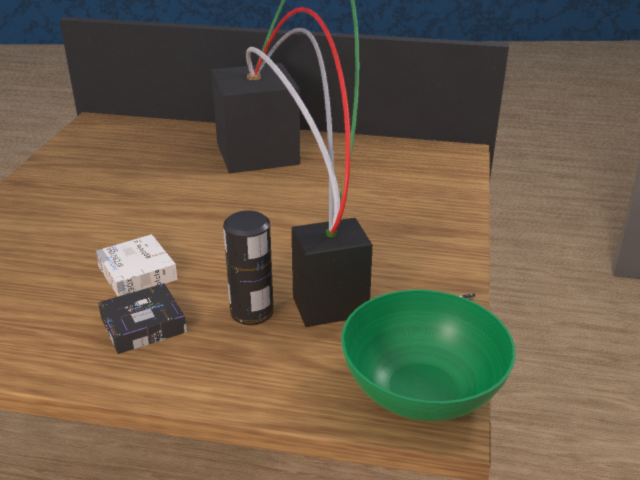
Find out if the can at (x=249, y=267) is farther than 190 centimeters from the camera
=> No
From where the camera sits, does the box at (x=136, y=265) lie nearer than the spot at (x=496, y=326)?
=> No
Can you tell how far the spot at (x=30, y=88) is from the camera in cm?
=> The photo places the spot at (x=30, y=88) at a depth of 324.5 centimeters.
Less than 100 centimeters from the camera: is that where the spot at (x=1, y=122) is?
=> No
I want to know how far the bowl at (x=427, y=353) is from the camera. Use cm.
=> The bowl at (x=427, y=353) lies at roughly 83.7 centimeters from the camera.
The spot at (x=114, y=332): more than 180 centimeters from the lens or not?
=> No
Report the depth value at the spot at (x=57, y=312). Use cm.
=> The estimated depth of the spot at (x=57, y=312) from the camera is 91.1 centimeters.
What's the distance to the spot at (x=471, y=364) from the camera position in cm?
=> The range from the camera to the spot at (x=471, y=364) is 81.0 centimeters.
